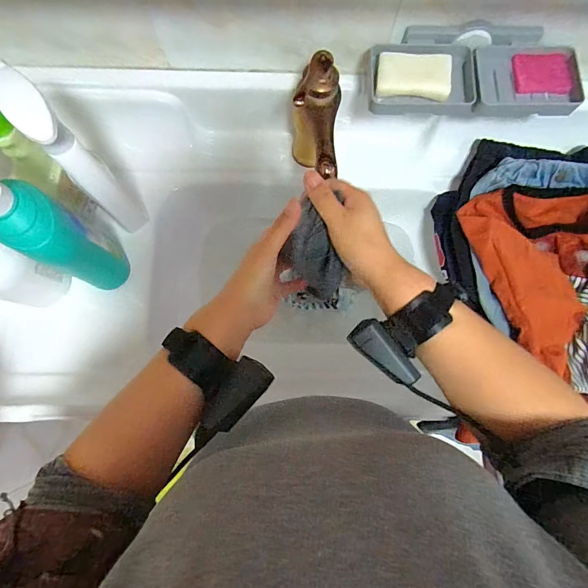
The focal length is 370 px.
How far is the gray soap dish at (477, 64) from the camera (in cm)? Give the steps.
Opposite edges: (368, 68), (580, 73)
True size ≈ 26.9 cm
Size in the image = sqrt((580 - 368)^2 + (73 - 68)^2) = 212 px
Depth = focal length * true size / size in the image = 370 * 26.9 / 212 = 46.9 cm
